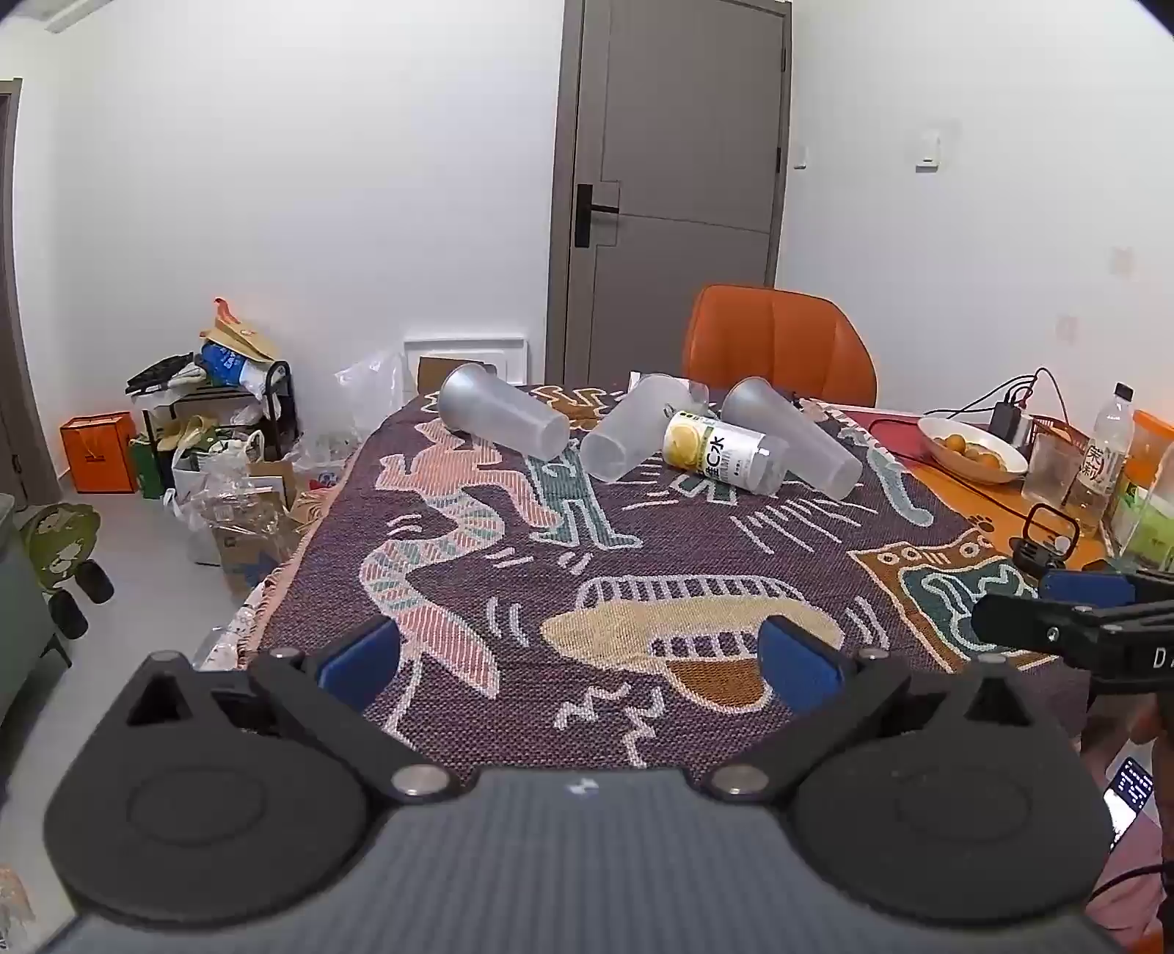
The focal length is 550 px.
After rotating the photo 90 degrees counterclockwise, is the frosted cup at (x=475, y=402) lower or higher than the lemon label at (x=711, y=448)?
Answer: lower
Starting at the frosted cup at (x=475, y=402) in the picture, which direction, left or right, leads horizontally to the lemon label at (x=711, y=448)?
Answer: right
